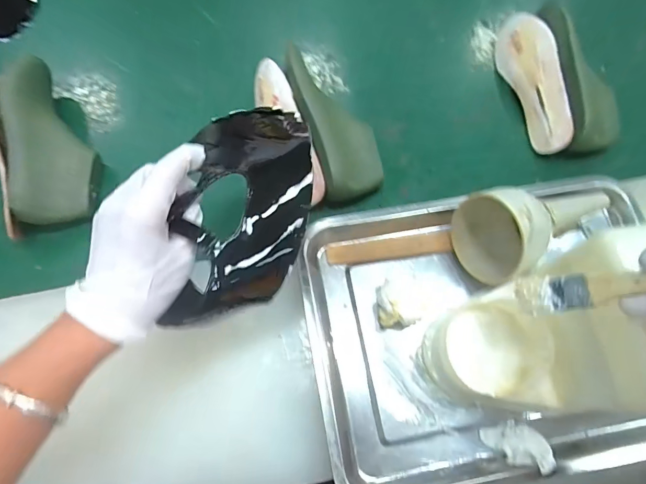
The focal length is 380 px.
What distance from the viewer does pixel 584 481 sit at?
0.891 meters

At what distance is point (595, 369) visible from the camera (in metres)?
0.280

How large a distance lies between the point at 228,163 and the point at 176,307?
0.133 metres

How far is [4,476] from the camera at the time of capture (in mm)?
226

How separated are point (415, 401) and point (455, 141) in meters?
0.356

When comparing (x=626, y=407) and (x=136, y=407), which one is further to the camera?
(x=136, y=407)

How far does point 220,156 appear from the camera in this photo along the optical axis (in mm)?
354

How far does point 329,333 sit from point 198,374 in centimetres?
14.0

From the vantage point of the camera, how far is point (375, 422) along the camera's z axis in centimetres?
36.0

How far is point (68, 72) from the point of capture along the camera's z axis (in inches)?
22.61

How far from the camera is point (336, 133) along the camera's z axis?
1.584ft

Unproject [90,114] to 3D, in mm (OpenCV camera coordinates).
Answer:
(-314, -169, 551)

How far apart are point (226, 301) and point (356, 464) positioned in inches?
7.68

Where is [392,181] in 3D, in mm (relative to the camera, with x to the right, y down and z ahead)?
(93, -78, 518)

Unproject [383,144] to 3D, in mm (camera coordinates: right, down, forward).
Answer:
(83, -130, 539)

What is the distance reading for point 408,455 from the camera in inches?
13.70

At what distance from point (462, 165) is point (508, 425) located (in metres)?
0.329

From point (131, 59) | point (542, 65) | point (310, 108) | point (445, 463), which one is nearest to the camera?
point (445, 463)

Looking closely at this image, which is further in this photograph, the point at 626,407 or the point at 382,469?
the point at 382,469

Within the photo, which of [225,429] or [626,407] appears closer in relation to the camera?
[626,407]

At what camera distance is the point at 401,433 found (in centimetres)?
35.7

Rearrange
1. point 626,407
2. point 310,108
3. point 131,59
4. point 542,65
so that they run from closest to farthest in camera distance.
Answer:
point 626,407, point 310,108, point 542,65, point 131,59

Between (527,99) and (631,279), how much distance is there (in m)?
0.409
